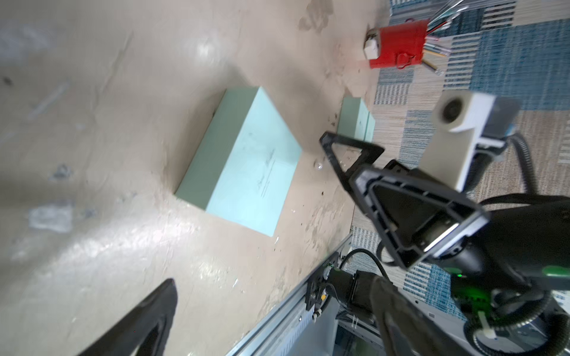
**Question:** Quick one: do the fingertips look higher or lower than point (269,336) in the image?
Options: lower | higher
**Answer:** higher

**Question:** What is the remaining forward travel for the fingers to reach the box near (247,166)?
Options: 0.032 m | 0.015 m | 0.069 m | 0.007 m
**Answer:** 0.069 m

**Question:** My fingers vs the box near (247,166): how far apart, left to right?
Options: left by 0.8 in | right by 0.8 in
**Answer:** left by 0.8 in

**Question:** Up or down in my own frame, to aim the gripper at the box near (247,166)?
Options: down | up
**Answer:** up

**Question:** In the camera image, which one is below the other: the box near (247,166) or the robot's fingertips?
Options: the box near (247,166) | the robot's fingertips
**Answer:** the robot's fingertips

